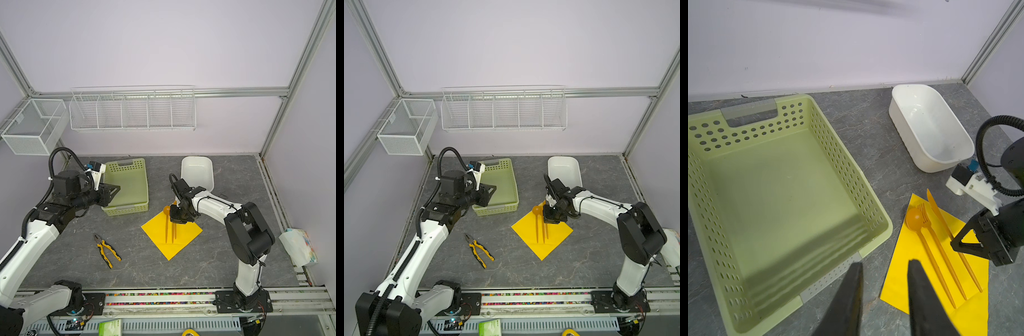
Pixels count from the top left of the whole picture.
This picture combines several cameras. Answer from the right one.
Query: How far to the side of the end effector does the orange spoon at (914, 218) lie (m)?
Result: 0.067m right
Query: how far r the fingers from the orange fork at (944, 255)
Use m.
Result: 0.326m
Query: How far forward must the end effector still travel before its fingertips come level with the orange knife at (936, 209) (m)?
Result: 0.275m
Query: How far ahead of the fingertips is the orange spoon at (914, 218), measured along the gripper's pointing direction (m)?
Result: 0.231m
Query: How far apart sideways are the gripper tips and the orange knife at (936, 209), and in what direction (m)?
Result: 0.126m right
